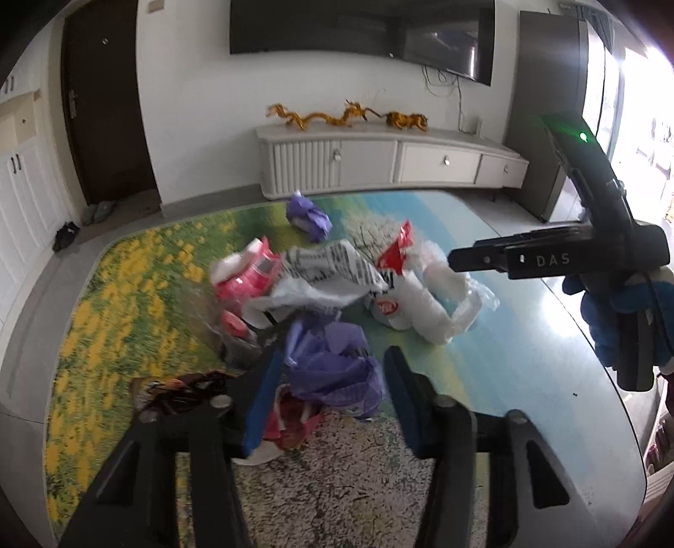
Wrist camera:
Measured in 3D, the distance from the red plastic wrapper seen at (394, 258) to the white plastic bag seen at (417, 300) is 5 cm.
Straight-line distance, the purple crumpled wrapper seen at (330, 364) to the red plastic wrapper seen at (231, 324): 6 cm.
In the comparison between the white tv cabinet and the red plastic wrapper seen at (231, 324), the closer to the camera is the red plastic wrapper.
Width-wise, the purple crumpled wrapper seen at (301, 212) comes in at 3 cm.
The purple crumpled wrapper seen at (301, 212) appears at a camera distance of 28 cm.
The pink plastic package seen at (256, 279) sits 21 cm from the camera.
